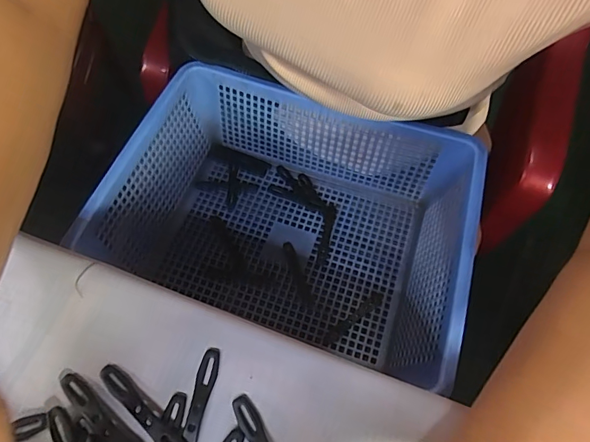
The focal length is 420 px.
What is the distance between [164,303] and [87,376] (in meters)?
0.054

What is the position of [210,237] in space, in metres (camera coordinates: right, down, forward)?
(-0.088, 0.017, 0.436)

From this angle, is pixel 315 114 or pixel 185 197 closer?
pixel 315 114

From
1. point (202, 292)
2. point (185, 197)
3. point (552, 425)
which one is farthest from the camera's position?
point (185, 197)

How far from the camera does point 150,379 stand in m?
0.228

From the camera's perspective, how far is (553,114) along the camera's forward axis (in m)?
0.444

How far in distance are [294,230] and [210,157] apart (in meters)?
0.132

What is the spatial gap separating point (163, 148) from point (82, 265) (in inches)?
7.14

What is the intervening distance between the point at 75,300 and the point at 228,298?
176mm

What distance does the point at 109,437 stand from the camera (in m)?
0.215

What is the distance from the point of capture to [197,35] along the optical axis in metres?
0.396

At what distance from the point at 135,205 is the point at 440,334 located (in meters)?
0.282

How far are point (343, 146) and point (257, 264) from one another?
14.9 cm

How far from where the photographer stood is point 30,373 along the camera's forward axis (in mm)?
228

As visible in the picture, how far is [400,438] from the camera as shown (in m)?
0.222

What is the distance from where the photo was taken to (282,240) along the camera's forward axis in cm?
43.7

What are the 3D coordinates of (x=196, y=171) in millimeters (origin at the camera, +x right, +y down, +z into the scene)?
(-110, -55, 466)

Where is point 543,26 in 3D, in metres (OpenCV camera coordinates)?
(0.112, -0.087, 0.188)

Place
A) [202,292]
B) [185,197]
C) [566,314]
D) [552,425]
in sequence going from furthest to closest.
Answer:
[185,197] > [202,292] > [566,314] > [552,425]

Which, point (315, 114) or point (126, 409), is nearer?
point (126, 409)

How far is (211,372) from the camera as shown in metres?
0.229

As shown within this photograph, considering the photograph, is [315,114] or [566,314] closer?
[566,314]

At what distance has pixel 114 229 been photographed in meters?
0.362
